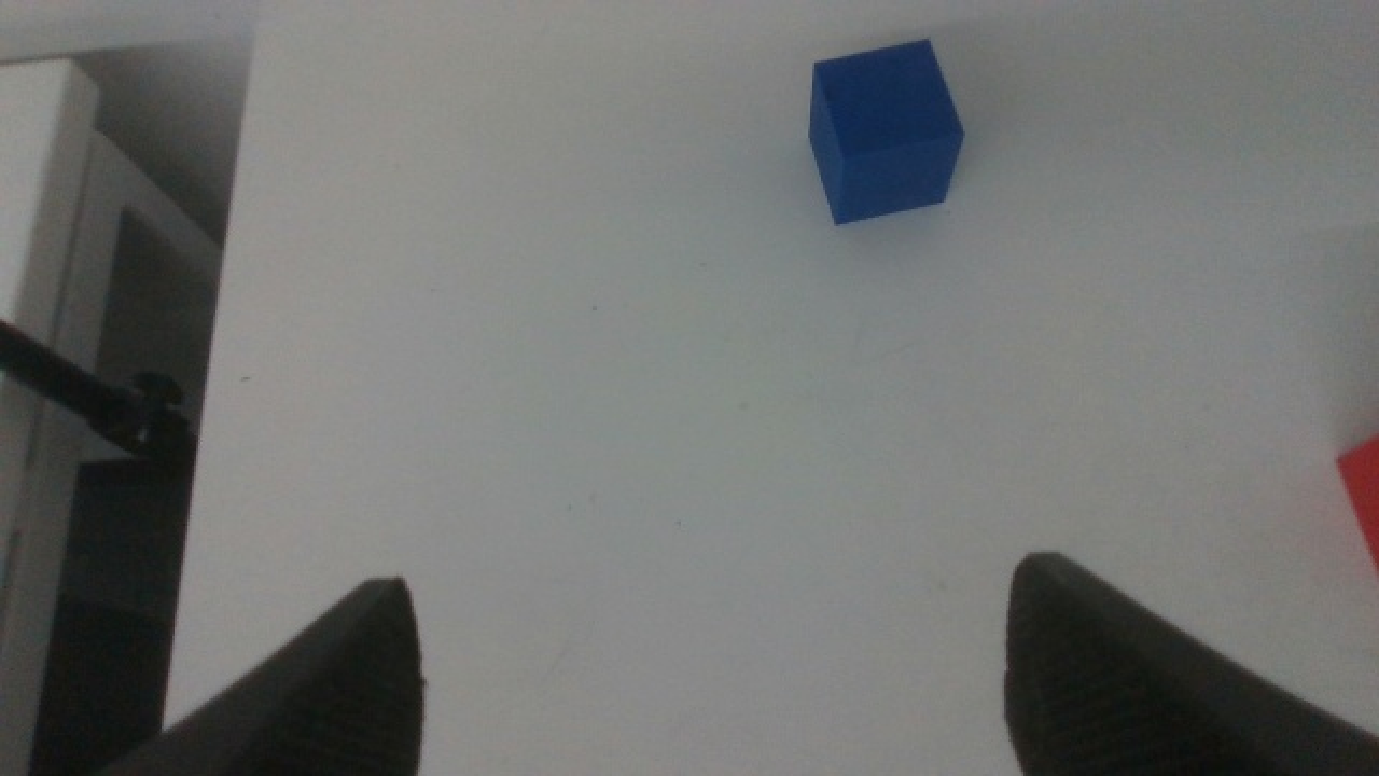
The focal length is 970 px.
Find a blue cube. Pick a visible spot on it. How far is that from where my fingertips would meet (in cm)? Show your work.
Where the fingertips would meet: pixel (721, 642), depth ≈ 11.9 cm
Blue cube: pixel (884, 115), depth ≈ 40.1 cm
Forward = object depth - fingertip depth = 40.1 - 11.9 = 28.2 cm
Right of the fingertips ≈ 7.6 cm
Down from the fingertips ≈ -14.3 cm
Distance = √(forward² + right² + down²) = √(28.2² + 7.6² + (-14.3)²) = 32.5 cm
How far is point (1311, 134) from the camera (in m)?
0.438
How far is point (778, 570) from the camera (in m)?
0.380
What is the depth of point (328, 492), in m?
0.409
